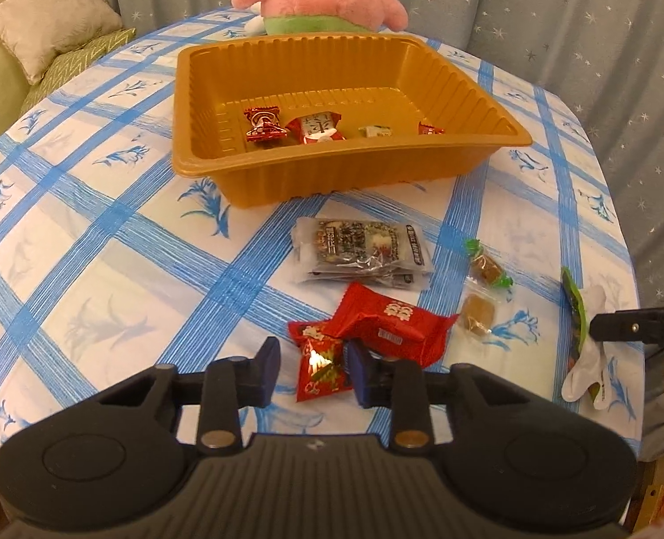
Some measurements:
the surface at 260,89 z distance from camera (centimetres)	31.0
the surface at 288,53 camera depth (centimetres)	29.1
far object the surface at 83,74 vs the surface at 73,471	surface at 83,74
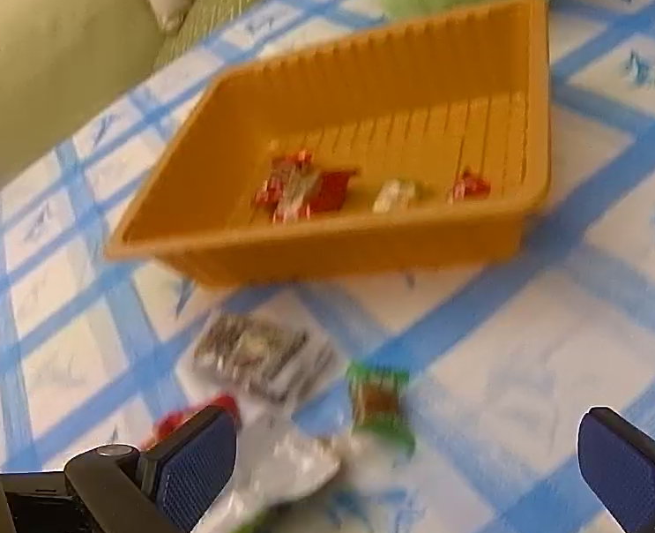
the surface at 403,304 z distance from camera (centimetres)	36.3
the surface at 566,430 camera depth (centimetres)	26.8
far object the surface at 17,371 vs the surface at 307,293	surface at 17,371
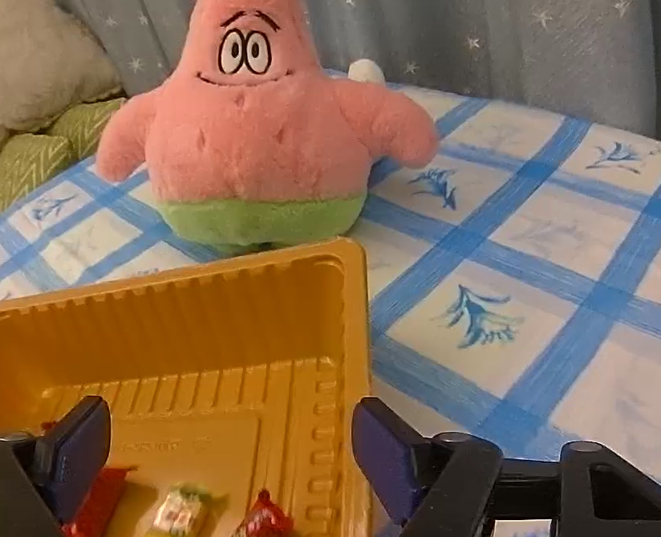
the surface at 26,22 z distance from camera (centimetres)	117.9
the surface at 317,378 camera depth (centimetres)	34.9
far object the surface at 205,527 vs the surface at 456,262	surface at 456,262
